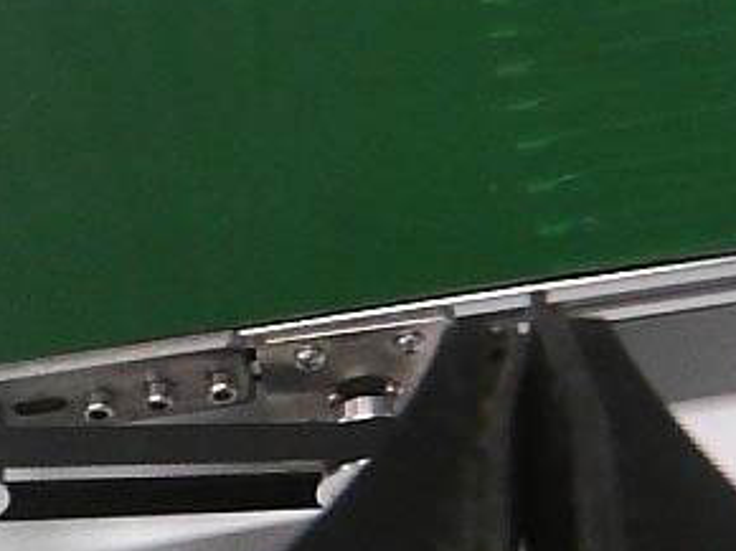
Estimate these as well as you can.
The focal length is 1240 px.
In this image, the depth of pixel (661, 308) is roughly 12.7 in.
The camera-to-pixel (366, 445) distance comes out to 12.6 in.
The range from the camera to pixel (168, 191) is 13.3 in.
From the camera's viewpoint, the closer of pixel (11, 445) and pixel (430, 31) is pixel (11, 445).
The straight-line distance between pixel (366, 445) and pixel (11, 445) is 3.2 in.
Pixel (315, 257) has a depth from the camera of 12.6 in.
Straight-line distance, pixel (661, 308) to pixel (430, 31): 4.2 in.
